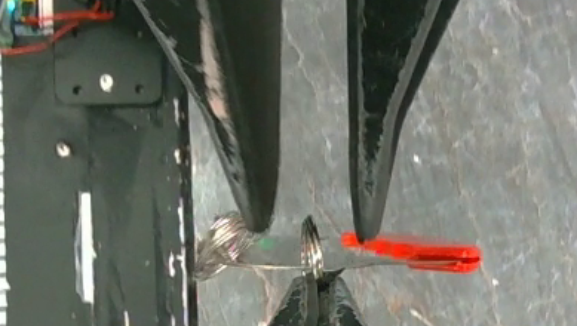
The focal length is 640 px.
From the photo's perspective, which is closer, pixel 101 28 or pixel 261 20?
pixel 261 20

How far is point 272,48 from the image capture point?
0.501 ft

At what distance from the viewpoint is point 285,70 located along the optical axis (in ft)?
1.525

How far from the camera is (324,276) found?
0.137 m

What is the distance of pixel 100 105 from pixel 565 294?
13.96 inches

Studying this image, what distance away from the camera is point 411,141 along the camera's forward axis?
46.3 cm

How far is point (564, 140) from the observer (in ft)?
1.563

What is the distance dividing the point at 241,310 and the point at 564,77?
30.0 centimetres

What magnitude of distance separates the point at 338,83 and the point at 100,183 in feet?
0.586

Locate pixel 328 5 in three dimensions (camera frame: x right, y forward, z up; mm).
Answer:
(30, 477, 114)

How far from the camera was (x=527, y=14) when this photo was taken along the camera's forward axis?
49.3 centimetres

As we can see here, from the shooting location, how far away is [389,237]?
17.04 inches

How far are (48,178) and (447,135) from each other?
0.277 m

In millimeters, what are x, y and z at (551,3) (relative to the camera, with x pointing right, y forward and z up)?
(204, 497, 123)

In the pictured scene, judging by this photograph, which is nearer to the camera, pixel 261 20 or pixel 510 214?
pixel 261 20

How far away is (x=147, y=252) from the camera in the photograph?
42.7cm

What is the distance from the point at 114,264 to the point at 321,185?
14.8 centimetres

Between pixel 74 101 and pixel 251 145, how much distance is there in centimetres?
32.7

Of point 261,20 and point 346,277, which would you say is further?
point 346,277

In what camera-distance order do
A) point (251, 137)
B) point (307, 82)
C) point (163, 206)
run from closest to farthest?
point (251, 137) → point (163, 206) → point (307, 82)

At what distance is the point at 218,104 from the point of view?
128mm

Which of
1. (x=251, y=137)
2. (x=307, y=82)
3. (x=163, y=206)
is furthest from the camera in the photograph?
(x=307, y=82)

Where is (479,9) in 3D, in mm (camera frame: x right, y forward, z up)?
(146, 489, 116)
